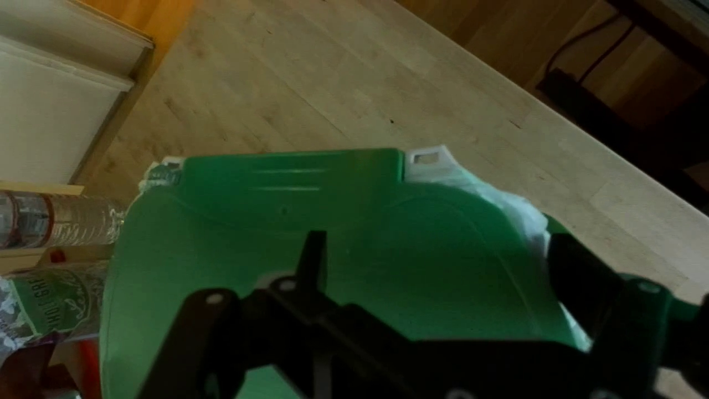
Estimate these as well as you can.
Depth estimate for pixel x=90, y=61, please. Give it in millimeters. about 1637 millimeters
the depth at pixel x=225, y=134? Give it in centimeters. about 48.9 centimeters
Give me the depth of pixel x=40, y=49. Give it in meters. about 1.469 meters
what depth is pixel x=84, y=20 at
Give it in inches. about 59.8 inches
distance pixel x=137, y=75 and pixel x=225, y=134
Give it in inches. about 65.5 inches
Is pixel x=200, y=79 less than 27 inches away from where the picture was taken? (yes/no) yes
